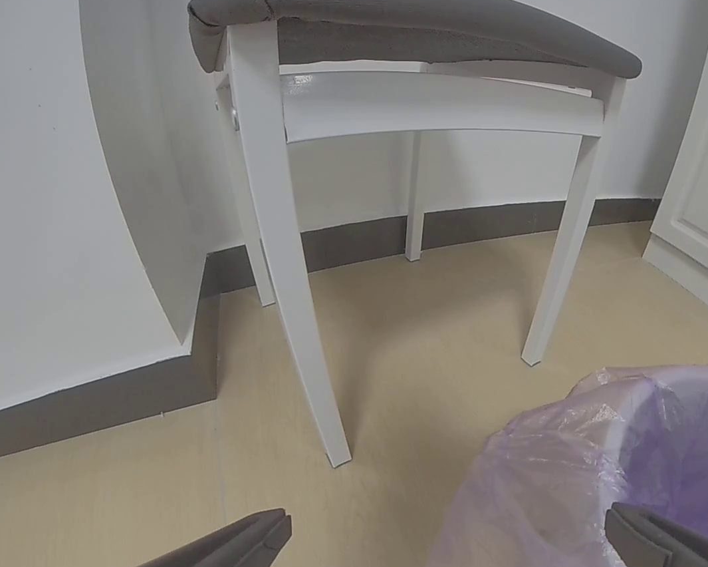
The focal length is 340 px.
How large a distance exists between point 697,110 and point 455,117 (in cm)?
79.6

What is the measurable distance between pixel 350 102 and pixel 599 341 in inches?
22.44

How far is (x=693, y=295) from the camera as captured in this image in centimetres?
59.6

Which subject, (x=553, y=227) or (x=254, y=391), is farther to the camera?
(x=553, y=227)

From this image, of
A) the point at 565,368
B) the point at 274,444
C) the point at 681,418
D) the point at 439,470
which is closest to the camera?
the point at 681,418

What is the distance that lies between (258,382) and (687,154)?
1.024 m

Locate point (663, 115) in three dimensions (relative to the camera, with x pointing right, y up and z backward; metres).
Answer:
(0.896, 0.575, -0.750)

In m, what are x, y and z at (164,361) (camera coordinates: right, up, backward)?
(-0.253, -0.093, -0.433)

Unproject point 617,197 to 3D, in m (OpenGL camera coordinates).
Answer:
(0.804, 0.306, -0.883)

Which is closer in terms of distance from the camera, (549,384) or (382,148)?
(549,384)

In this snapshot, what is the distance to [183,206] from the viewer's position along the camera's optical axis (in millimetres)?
595

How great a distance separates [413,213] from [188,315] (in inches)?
17.90

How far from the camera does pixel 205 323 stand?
0.546 metres

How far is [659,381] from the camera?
0.151 meters

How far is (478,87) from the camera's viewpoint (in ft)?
0.735

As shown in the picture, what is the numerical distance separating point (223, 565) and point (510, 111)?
0.306 m

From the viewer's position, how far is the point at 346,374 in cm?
50.5

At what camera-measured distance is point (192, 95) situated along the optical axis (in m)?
0.532

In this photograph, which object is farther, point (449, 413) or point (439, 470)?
point (449, 413)

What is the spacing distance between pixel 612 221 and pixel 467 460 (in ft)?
3.295

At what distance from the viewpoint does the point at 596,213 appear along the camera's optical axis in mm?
906

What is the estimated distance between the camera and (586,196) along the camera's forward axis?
13.10 inches

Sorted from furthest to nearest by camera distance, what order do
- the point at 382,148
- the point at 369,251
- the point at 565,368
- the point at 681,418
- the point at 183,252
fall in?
the point at 369,251 > the point at 382,148 > the point at 183,252 > the point at 565,368 > the point at 681,418
